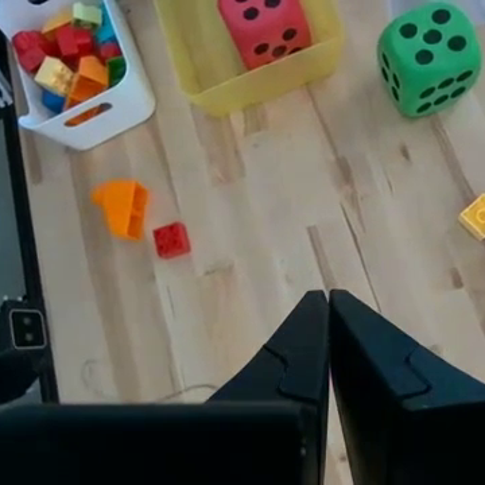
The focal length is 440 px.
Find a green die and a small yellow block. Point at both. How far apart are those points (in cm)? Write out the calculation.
Green die: at (427, 49), depth ≈ 40.9 cm
Small yellow block: at (481, 217), depth ≈ 42.9 cm
Difference in the image plane ≈ 16.7 cm
Depth difference = 42.9 - 40.9 = 2.0 cm
Straight-line distance = √(difference in the image plane² + depth difference²) = √(16.7² + 2.0²) = 16.8 cm
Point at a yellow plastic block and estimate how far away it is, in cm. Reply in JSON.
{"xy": [54, 78], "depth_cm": 50.4}
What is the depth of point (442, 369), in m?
0.067
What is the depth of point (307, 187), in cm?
48.4
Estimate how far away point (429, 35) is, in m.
0.412
